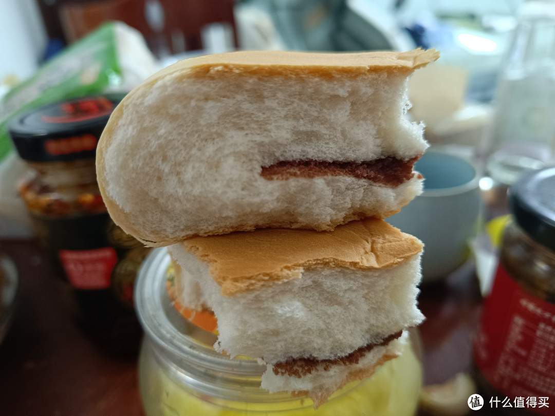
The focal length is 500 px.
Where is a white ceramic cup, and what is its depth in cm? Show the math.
Pixel: (443, 212)
Edge pixels: (436, 279), (448, 153)
Size in the image = √((448 - 436)² + (279 - 153)²) = 127 px
Actual size ≈ 6.5 cm
Depth = focal length × actual size / size in the image = 500 × 6.5 / 127 = 25.6 cm
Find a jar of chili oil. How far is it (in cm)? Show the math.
Pixel: (80, 216)
Edge pixels: (49, 105), (117, 354)
Size in the image = √((117 - 49)² + (354 - 105)²) = 258 px
Actual size ≈ 11.3 cm
Depth = focal length × actual size / size in the image = 500 × 11.3 / 258 = 21.9 cm
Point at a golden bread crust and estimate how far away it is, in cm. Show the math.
Pixel: (299, 253)
Edge pixels: (186, 249), (419, 241)
Size in the image = √((419 - 186)² + (249 - 241)²) = 233 px
Actual size ≈ 7.2 cm
Depth = focal length × actual size / size in the image = 500 × 7.2 / 233 = 15.5 cm
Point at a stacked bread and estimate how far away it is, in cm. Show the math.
Pixel: (280, 202)
Edge pixels: (194, 58), (374, 369)
Size in the image = √((374 - 194)² + (369 - 58)²) = 359 px
Actual size ≈ 11.0 cm
Depth = focal length × actual size / size in the image = 500 × 11.0 / 359 = 15.3 cm
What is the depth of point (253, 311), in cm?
14.7
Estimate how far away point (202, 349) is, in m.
0.178
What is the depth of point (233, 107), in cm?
14.3
